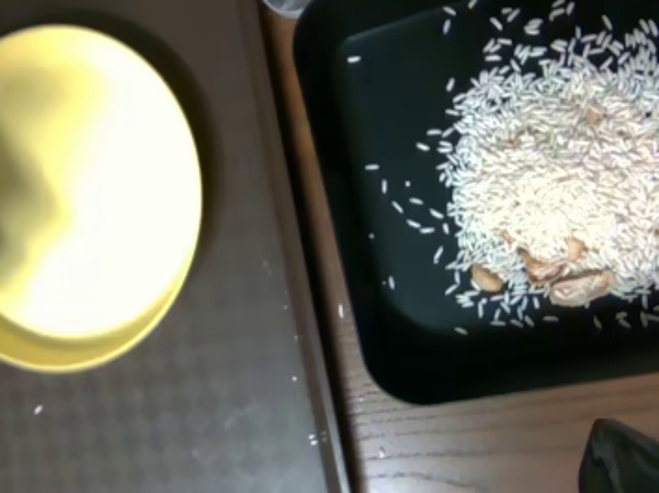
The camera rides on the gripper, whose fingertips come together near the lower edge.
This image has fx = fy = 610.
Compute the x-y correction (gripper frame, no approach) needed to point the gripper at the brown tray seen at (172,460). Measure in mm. Left: 58 mm, then down: 173 mm
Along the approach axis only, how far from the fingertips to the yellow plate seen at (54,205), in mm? 255 mm
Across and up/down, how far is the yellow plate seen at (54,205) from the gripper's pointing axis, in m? Left: 0.129 m, then down: 0.050 m
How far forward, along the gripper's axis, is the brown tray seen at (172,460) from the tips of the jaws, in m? 0.183 m
